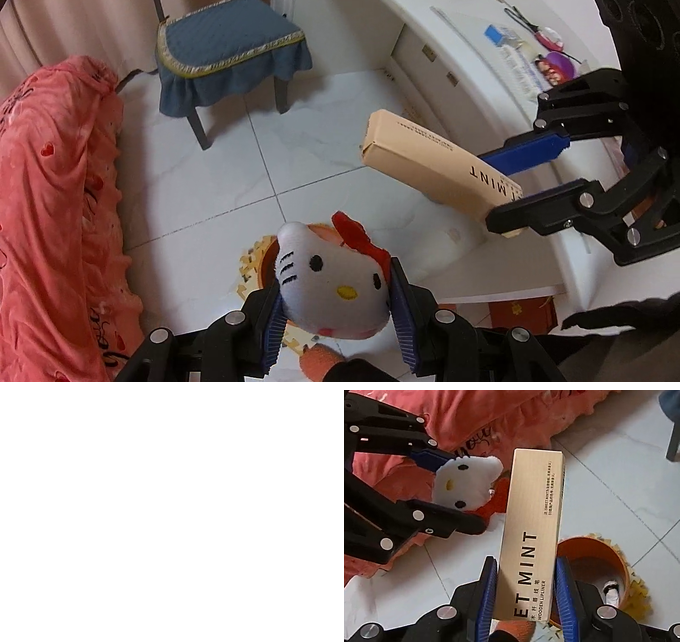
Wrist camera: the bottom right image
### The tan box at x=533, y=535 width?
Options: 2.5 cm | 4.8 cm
2.5 cm

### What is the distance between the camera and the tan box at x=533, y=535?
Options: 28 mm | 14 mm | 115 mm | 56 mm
115 mm

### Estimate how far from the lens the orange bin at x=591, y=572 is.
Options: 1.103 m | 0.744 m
0.744 m

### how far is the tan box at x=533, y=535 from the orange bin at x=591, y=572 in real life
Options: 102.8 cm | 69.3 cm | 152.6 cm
69.3 cm

